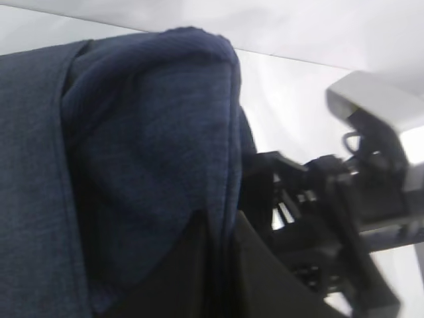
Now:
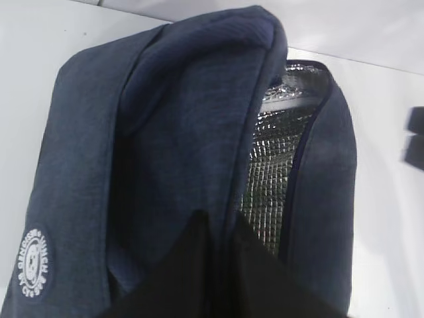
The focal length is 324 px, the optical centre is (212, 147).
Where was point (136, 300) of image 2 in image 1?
on the gripper
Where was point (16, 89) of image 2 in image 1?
out of view
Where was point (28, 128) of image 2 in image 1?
out of view
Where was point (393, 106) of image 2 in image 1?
[303, 86]
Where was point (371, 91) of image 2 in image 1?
[279, 71]
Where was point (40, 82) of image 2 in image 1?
out of view
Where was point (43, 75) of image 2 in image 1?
out of view
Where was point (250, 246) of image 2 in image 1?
on the gripper
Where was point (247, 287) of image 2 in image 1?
on the gripper
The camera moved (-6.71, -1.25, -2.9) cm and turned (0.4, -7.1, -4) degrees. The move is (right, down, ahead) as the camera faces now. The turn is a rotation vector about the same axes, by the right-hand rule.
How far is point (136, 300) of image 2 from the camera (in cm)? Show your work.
Same point in image 1: it moves with the camera, so can't triangulate
Depth ~ 6.3 cm
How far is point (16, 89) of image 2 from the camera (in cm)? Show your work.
Same point in image 1: out of view, so can't triangulate
Depth ~ 22.1 cm
